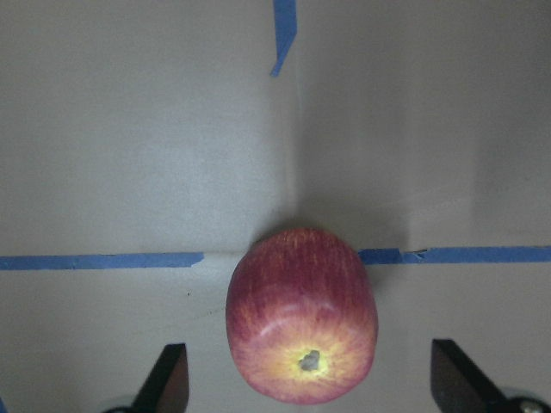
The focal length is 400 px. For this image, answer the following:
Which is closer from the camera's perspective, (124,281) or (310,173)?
(310,173)

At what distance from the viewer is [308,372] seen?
174 millimetres

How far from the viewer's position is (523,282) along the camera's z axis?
217 mm

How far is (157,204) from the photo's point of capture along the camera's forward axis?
223 mm

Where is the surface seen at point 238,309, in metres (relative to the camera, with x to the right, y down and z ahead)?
(-0.017, 0.047, 0.181)

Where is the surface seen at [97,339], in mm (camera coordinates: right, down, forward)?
(-120, 89, 267)

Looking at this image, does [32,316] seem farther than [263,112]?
Yes

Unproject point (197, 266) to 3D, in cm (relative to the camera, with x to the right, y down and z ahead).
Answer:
(-4.7, 3.5, 23.6)

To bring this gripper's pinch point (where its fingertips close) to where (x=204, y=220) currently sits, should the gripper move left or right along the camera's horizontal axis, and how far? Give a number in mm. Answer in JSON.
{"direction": "left", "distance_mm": 53}

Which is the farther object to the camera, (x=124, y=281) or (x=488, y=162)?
(x=124, y=281)

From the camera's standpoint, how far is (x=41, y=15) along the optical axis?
0.191 metres

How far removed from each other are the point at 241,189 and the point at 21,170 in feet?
0.412

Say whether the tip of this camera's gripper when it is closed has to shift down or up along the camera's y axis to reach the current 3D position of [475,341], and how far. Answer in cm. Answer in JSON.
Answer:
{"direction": "down", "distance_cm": 2.2}

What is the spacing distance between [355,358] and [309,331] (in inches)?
0.93

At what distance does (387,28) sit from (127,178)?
0.151 m

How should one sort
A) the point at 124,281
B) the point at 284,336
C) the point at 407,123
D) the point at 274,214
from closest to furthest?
the point at 284,336
the point at 407,123
the point at 274,214
the point at 124,281

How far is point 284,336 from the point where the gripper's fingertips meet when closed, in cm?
1.4

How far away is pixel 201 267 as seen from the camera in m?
0.236

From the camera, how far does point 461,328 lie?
0.233 meters

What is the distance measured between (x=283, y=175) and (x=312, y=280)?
5.9 cm

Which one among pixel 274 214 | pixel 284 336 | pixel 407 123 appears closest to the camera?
pixel 284 336

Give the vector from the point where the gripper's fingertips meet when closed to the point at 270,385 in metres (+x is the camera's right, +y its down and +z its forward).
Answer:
(-0.015, 0.023, 0.019)

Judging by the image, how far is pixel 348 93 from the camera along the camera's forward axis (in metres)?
0.190

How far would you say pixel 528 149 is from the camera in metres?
0.191

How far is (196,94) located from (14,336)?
8.54 inches

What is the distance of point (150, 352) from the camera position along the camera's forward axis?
0.872ft

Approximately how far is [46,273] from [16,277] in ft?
0.073
